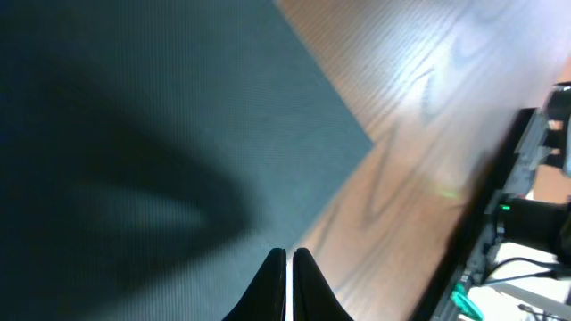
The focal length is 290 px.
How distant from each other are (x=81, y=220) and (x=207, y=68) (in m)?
0.117

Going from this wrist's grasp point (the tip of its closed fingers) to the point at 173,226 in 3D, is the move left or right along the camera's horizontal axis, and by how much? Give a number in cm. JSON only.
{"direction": "left", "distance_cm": 7.3}

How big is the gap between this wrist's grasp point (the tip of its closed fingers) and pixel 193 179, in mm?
115

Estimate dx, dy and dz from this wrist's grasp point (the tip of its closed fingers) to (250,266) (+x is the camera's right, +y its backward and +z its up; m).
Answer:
(-0.028, -0.127, -0.047)

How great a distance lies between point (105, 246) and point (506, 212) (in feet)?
1.499

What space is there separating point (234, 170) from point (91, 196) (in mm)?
86

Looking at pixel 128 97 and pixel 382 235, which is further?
pixel 382 235

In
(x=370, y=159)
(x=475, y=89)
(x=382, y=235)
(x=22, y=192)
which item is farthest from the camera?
(x=475, y=89)

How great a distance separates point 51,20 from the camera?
0.143 metres

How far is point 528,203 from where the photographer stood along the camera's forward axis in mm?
369

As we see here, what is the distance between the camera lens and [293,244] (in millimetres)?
242

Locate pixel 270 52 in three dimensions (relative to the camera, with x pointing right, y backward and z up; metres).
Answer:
(-0.013, -0.216, 0.081)

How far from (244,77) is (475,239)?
1.190 ft

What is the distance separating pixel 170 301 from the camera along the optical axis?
19.0 cm

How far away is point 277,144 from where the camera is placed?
8.93 inches

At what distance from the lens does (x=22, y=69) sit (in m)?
0.141

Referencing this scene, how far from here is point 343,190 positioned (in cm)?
26.9

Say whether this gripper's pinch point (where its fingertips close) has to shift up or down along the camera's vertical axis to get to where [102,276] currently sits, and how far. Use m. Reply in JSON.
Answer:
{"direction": "down", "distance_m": 0.034}

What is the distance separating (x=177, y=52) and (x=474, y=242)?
407 millimetres

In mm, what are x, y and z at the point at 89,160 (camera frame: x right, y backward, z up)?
(-110, -159, 0)

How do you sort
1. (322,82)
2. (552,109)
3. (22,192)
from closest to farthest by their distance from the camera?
(22,192), (322,82), (552,109)

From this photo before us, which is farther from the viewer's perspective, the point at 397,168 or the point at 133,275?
the point at 397,168

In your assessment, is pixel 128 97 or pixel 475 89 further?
pixel 475 89

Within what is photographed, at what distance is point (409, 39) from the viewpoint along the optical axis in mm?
303

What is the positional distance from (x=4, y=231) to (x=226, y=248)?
121 millimetres

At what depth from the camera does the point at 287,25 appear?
0.221m

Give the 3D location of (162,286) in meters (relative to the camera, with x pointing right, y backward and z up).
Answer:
(-0.081, -0.186, -0.081)
